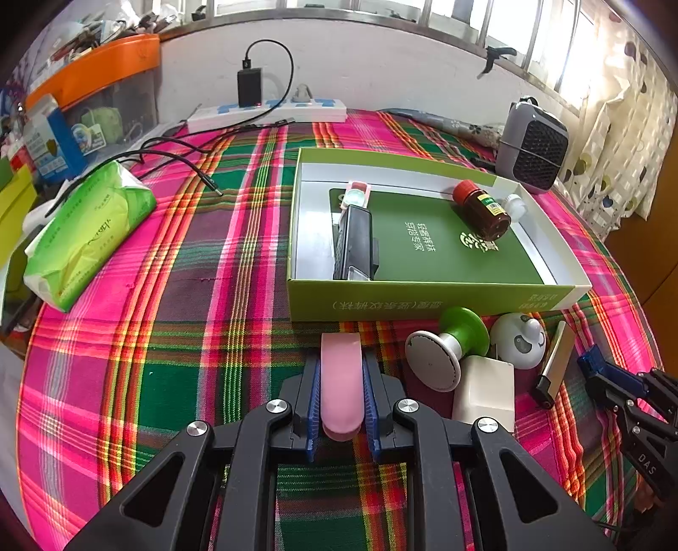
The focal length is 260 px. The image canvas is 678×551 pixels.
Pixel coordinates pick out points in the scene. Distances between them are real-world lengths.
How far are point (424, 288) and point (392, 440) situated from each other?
7.6cm

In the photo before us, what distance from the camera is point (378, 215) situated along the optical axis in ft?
0.66

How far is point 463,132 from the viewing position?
390mm

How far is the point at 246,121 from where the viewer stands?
317mm

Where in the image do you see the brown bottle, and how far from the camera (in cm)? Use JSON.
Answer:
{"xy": [483, 210], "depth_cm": 18.8}

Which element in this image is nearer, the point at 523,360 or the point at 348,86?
the point at 523,360

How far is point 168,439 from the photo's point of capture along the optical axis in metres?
0.09

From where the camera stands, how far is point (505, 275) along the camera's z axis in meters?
0.18

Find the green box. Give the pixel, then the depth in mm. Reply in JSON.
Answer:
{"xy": [428, 302], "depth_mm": 132}

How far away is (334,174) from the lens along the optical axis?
219 millimetres

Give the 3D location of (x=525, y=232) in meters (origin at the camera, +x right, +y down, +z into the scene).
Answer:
(0.202, -0.060, 0.224)

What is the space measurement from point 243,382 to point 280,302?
50 millimetres

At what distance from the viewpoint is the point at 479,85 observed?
0.38 metres

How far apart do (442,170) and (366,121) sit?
23.8cm

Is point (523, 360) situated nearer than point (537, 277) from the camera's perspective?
Yes

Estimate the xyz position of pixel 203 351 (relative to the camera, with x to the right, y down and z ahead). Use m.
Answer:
(-0.072, 0.034, 0.124)

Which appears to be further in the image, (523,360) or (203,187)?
(203,187)

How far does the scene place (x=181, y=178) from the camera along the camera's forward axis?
22.1 centimetres

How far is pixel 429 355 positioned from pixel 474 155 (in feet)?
1.29

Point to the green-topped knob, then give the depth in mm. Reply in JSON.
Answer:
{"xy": [449, 343], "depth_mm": 111}
